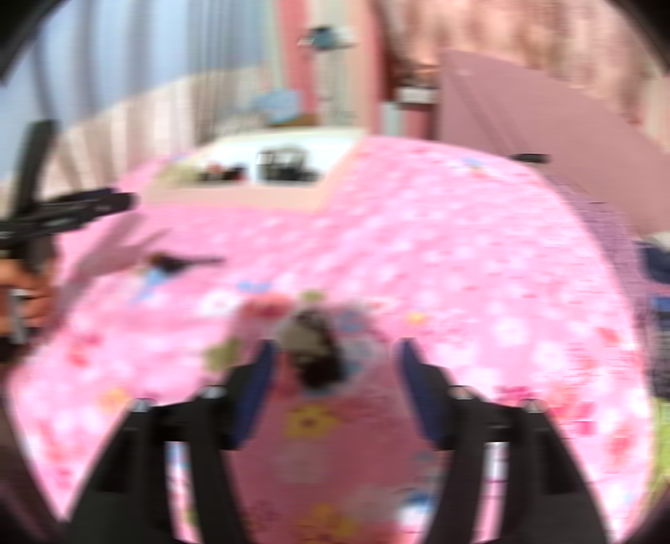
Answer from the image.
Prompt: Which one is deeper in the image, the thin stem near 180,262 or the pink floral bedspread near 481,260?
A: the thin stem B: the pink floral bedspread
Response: A

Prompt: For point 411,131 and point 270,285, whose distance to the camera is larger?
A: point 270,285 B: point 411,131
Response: B

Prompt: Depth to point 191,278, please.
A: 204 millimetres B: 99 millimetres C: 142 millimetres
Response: A

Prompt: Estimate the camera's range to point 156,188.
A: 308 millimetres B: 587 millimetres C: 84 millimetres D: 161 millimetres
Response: A

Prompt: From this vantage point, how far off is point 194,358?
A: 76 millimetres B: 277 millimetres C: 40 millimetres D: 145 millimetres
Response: D

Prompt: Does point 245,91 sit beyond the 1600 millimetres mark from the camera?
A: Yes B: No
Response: B

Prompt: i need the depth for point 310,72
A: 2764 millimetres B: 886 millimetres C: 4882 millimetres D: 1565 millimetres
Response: B

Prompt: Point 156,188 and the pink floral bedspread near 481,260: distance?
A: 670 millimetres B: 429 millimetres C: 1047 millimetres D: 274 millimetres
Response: B

